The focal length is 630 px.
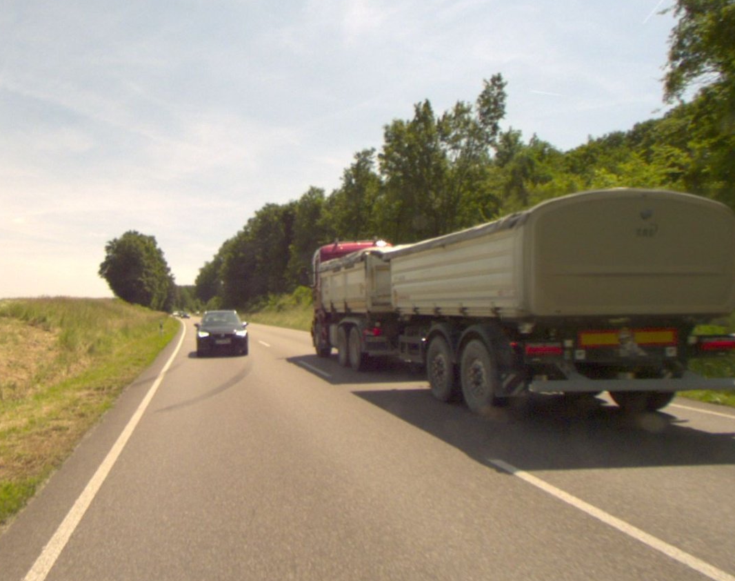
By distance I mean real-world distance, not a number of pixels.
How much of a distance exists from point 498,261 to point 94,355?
1822 cm

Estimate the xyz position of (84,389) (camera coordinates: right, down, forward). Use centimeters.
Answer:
(-591, 207, 1205)

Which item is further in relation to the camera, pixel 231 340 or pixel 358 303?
pixel 231 340

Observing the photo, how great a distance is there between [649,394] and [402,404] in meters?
5.20

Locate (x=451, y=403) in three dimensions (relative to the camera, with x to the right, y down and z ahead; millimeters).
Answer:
(1222, 1866, 10938)

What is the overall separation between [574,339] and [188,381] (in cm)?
893

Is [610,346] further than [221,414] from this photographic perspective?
No

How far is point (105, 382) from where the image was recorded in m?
12.9

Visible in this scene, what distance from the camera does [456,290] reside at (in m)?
9.36

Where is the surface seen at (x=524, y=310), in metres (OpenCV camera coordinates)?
(1.60, 0.23, 7.62)

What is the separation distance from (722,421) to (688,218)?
3463 millimetres

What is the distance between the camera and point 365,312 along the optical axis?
14212 mm

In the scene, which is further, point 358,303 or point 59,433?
point 358,303

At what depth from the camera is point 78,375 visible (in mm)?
16460

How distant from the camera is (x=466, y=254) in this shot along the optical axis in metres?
8.97

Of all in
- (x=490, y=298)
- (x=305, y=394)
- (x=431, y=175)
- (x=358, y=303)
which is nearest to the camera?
(x=490, y=298)

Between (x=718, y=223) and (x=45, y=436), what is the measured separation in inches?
281

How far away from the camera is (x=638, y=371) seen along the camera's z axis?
6.70 m

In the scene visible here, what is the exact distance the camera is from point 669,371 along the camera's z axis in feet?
19.8

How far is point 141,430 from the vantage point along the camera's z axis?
8272mm

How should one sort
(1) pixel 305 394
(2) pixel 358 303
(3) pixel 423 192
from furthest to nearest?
(3) pixel 423 192, (2) pixel 358 303, (1) pixel 305 394

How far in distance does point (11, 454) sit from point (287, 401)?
5.16 m

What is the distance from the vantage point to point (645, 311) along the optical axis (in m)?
5.82
